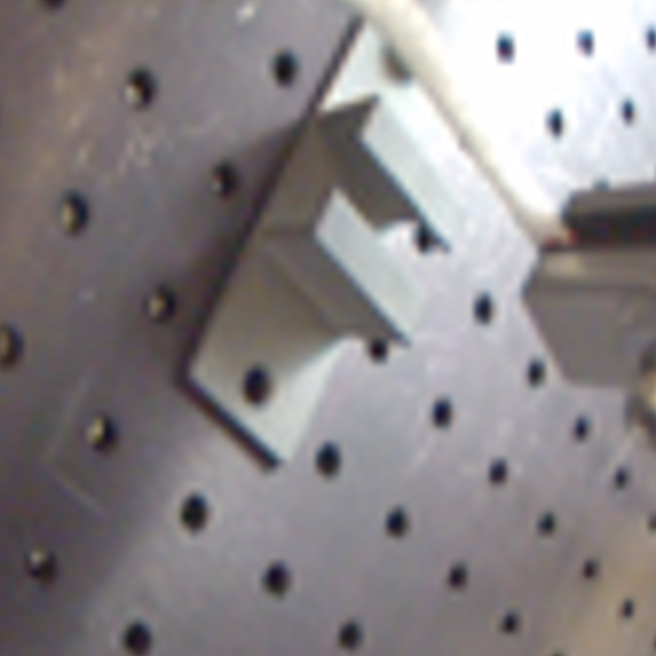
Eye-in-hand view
pixel (x=209, y=557) range from camera = 18.6 cm
pixel (x=573, y=454) z-depth = 24.6 cm
camera depth of pixel (x=383, y=501) = 21.0 cm
farthest of pixel (x=470, y=225) and pixel (x=351, y=328) = pixel (x=470, y=225)
pixel (x=549, y=67) camera distance = 23.5 cm
camera-to-pixel (x=383, y=509) distance = 21.0 cm
Euclidean distance pixel (x=470, y=225) to pixel (x=573, y=454) = 6.7 cm
